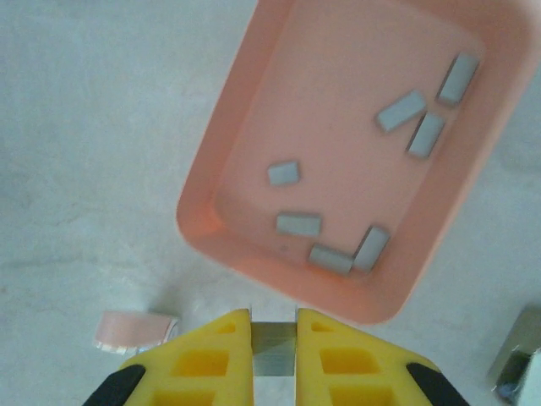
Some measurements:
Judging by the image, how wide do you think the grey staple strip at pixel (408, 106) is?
Probably around 13 mm.
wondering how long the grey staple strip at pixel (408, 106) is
Around 28 mm, longest side.
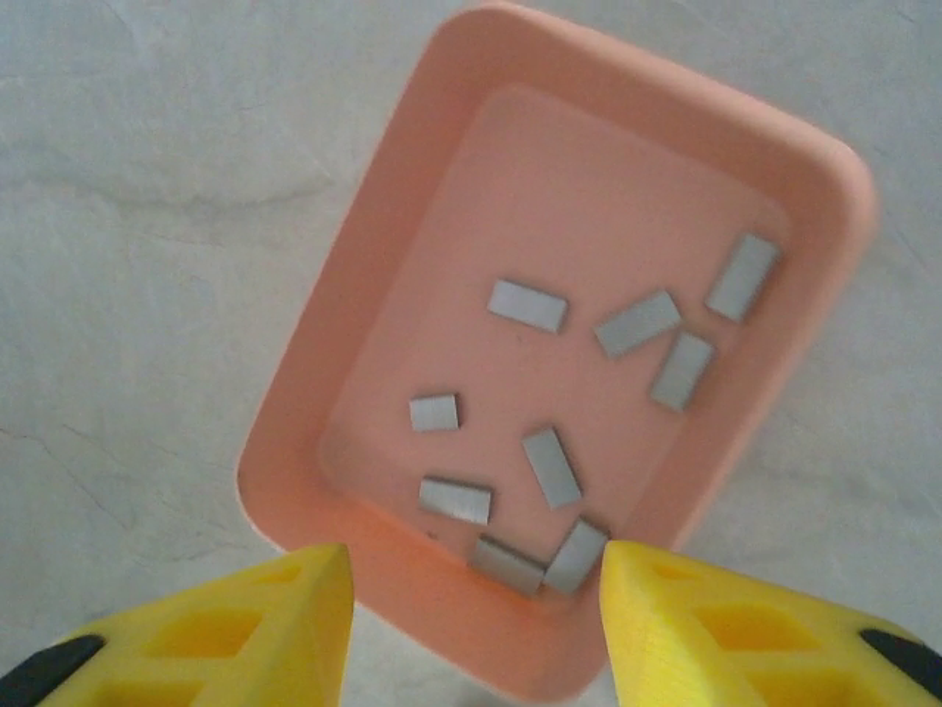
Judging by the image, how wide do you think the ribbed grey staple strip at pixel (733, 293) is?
Probably around 13 mm.
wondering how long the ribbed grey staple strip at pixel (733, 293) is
Around 26 mm, longest side.
